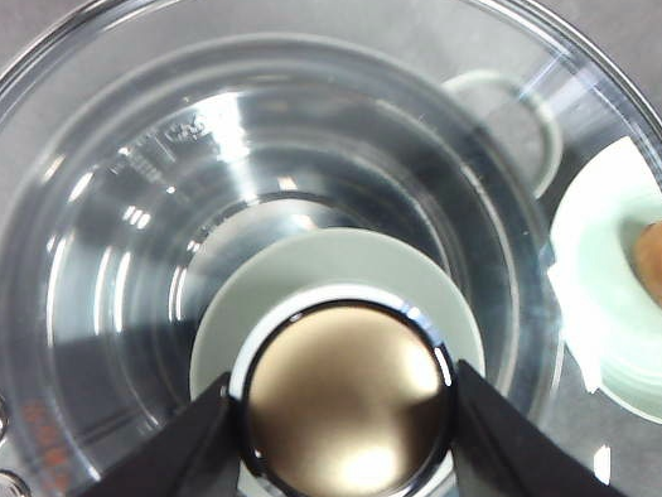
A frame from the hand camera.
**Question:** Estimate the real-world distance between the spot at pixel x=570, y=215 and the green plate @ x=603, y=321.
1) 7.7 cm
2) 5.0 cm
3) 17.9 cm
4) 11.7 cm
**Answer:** 1

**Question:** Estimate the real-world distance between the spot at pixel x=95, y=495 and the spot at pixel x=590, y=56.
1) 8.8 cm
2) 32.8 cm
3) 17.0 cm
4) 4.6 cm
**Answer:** 3

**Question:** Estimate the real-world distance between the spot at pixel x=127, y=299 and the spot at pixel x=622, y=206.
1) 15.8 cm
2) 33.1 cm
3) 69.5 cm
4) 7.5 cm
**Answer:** 2

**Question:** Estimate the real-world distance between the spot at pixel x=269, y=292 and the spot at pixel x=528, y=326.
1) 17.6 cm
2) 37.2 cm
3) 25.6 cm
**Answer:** 1

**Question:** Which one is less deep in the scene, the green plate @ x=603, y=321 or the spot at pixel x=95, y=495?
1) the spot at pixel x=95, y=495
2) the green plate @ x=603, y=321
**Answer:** 1

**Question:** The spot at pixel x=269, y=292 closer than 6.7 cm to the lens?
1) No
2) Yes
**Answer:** 1

